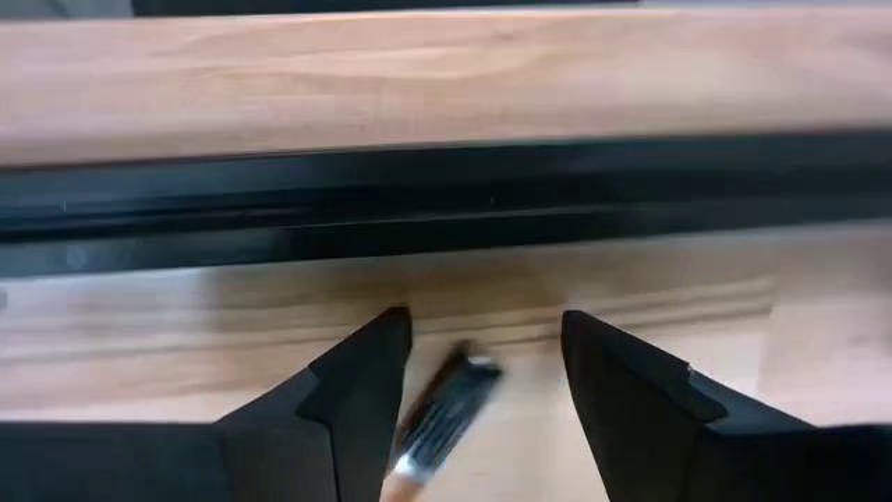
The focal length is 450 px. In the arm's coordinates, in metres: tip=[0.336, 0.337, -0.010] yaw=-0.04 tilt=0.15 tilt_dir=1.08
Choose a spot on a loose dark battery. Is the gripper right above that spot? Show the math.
Loose dark battery: pixel (445, 417)
Going straight down, the gripper lands at: (490, 333)
Error right in the picture ≈ -0.012 m
Error up in the picture ≈ -0.019 m
Picture right, in the arm's axes = (cos(yaw), sin(yaw)) = (cos(-0.04), sin(-0.04)) = (0.999, -0.040)
Picture up, in the arm's axes = (-sin(yaw), cos(yaw)) = (0.040, 0.999)
Move = error right × picture right + error up × picture up = -0.012 × (0.999, -0.040) + (-0.019) × (0.040, 0.999) = (-0.013, -0.019) m
Goal = tip + move = (0.336, 0.337) + (-0.013, -0.019) = (0.323, 0.318) m
Length of the move = √((-0.013)² + (-0.019)²) = 0.023 m
Lined up (within 0.02 m)? 0.023 ≥ 0.02, so no
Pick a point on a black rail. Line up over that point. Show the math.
Black rail: pixel (417, 195)
Going straight down, the gripper lands at: (490, 333)
Error right in the picture ≈ -0.017 m
Error up in the picture ≈ 0.035 m
Picture right, in the arm's axes = (cos(yaw), sin(yaw)) = (cos(-0.04), sin(-0.04)) = (0.999, -0.040)
Picture up, in the arm's axes = (-sin(yaw), cos(yaw)) = (0.040, 0.999)
Move = error right × picture right + error up × picture up = -0.017 × (0.999, -0.040) + 0.035 × (0.040, 0.999) = (-0.016, 0.036) m
Goal = tip + move = (0.336, 0.337) + (-0.016, 0.036) = (0.320, 0.373) m
Length of the move = √((-0.016)² + 0.036²) = 0.039 m
Lined up to begin with (within 0.02 m)? 0.039 ≥ 0.02, so no
